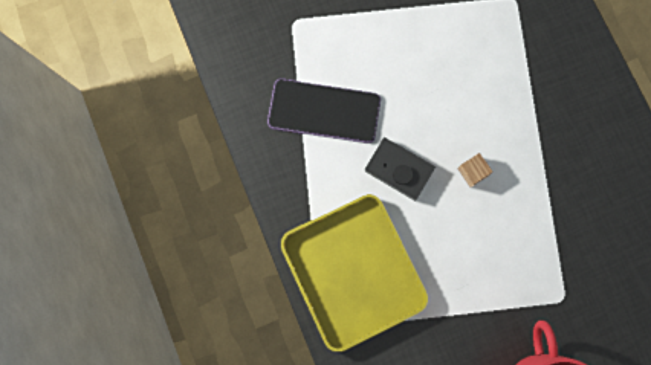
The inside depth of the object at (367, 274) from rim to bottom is 2.0 cm.
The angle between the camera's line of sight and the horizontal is 81 degrees.
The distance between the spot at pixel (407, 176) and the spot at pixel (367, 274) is 13.7 cm.
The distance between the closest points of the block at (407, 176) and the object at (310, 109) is 1.0 cm.
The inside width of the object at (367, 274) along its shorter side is 13.6 cm.
